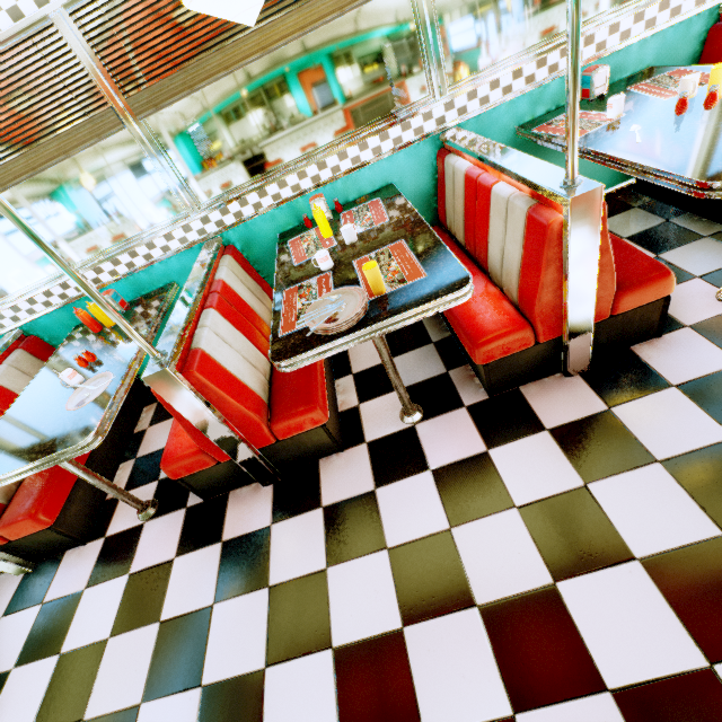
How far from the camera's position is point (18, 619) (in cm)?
233

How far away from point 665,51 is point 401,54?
6.30 feet

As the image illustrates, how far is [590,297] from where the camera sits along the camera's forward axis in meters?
1.76

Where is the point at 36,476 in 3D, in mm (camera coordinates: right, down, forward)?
(-2300, 820, 2561)

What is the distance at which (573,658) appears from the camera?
4.32 feet

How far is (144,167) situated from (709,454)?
371cm

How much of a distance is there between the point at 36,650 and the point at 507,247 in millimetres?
3577

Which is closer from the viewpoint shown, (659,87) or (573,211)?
(573,211)

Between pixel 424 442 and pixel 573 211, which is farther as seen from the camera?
pixel 424 442

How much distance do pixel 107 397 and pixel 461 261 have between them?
238 cm

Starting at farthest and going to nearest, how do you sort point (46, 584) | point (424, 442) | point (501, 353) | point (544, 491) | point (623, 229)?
point (623, 229) → point (46, 584) → point (424, 442) → point (501, 353) → point (544, 491)

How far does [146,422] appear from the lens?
11.1 feet

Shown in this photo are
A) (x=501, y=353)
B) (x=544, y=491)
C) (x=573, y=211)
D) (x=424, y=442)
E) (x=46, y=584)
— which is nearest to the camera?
(x=573, y=211)

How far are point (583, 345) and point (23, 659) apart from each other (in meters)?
3.69

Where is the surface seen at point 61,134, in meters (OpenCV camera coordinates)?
(-1.94, -1.47, 2.34)

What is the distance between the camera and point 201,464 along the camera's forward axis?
2201mm

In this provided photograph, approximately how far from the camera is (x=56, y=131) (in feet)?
7.64

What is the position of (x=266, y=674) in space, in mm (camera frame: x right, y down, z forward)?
(-425, 1411, 1627)

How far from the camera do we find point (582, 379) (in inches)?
82.1

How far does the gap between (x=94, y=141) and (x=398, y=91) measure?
2.08m

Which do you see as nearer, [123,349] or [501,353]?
[501,353]

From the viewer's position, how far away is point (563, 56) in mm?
2504

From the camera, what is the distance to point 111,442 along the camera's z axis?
3082 mm
